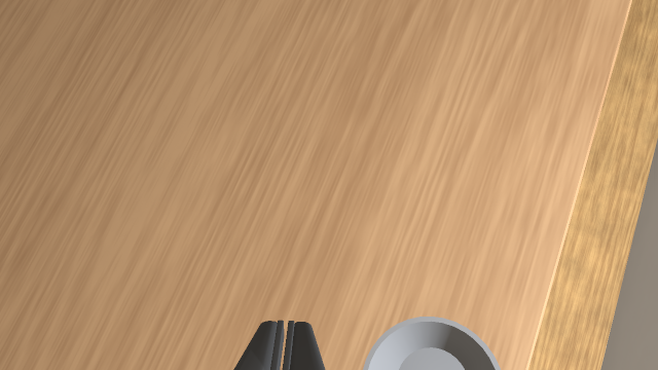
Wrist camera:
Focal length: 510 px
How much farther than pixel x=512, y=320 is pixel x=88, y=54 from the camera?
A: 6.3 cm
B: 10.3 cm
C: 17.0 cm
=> C
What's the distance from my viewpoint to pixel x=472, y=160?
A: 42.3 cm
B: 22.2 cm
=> A
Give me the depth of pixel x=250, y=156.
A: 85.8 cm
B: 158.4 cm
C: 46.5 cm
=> C
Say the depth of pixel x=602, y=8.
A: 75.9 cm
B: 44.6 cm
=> B
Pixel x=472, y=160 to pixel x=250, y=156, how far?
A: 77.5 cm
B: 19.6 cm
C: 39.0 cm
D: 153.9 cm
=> B
